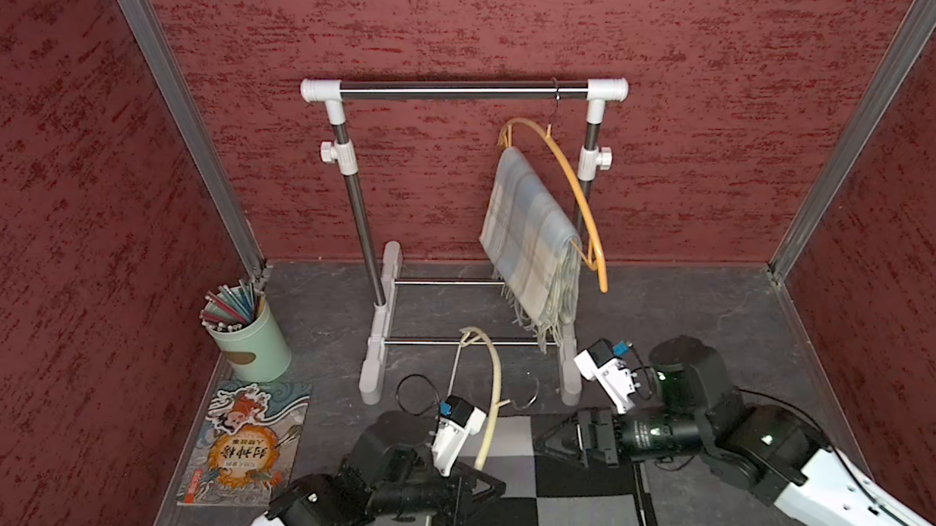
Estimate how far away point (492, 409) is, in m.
0.738
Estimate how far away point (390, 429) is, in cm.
57.7
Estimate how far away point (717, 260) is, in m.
1.270
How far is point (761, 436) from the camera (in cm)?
51.0
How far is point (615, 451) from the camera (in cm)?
58.9
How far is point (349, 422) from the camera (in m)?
0.984
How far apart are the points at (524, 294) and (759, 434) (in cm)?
50.2
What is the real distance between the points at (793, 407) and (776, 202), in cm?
73.6
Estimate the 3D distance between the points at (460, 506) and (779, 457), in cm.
33.8
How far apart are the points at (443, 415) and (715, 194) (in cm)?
78.1
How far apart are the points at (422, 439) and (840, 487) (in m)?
0.391
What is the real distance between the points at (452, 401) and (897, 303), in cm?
75.7
